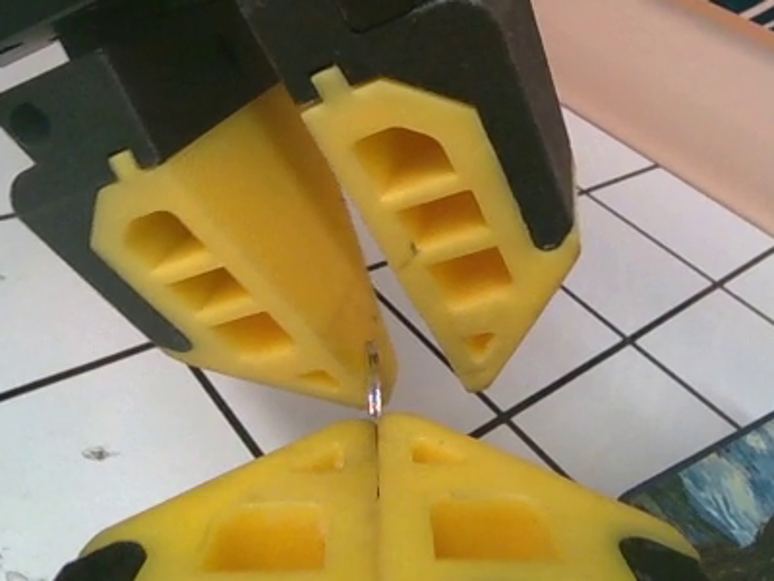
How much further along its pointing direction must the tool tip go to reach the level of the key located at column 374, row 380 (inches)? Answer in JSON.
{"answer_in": 1.3}

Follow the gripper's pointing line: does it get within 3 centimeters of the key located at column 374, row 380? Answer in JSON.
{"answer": true}

